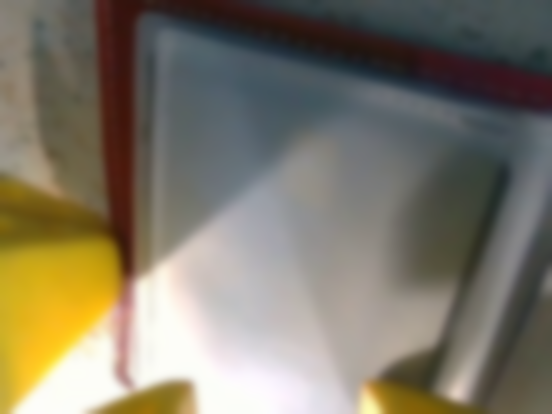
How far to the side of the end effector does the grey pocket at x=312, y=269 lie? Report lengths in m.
The off-center distance of the grey pocket at x=312, y=269 from the gripper centerline is 0.006 m right.
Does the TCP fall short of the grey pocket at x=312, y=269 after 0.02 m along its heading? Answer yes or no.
no
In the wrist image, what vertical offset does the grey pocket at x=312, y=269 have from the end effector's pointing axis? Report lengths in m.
In gripper coordinates, the vertical delta from the gripper's pointing axis to the grey pocket at x=312, y=269 is 0.022 m up.
